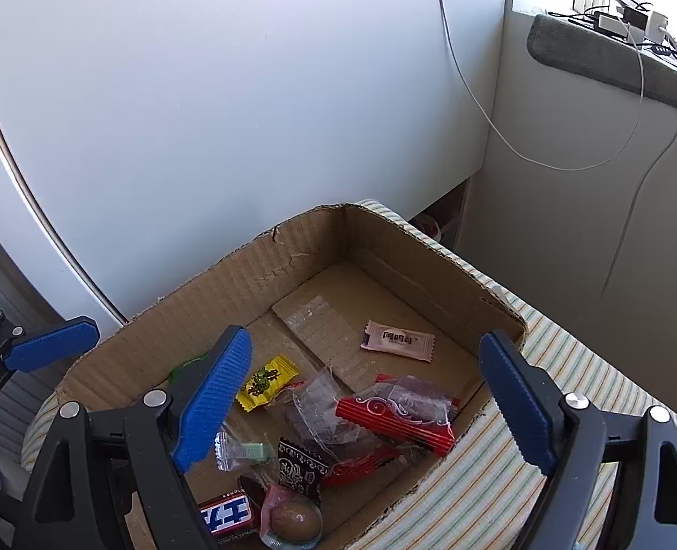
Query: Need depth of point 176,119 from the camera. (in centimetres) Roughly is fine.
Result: 20 cm.
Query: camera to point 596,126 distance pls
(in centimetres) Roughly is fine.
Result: 34 cm.
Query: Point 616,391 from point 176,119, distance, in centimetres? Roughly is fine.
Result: 39 cm.
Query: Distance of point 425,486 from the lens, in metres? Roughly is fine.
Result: 0.17 m.
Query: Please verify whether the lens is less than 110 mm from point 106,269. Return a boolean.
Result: False
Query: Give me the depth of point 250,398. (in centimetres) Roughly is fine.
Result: 20 cm.
